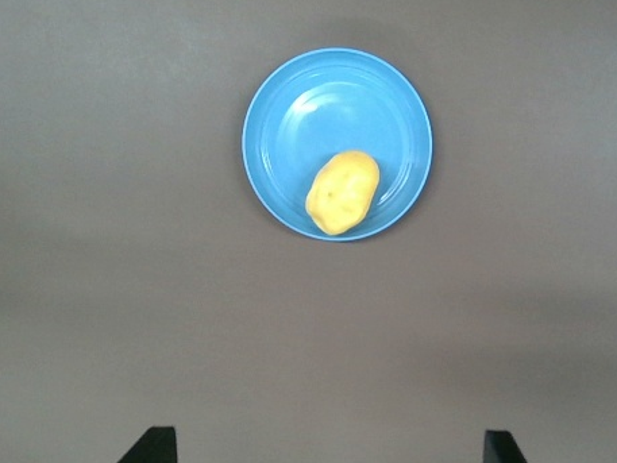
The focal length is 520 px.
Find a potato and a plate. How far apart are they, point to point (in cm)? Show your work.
Potato: pixel (340, 191), depth ≈ 52.9 cm
Plate: pixel (285, 114), depth ≈ 55.9 cm
Offset in the image plane ≈ 10.5 cm
Depth offset = 55.9 - 52.9 = 3.0 cm
Total distance = √(offset in the image plane² + depth offset²) = √(10.5² + 3.0²) = 10.9 cm
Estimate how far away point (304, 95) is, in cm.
55.5
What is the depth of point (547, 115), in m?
0.567
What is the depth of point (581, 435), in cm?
64.2
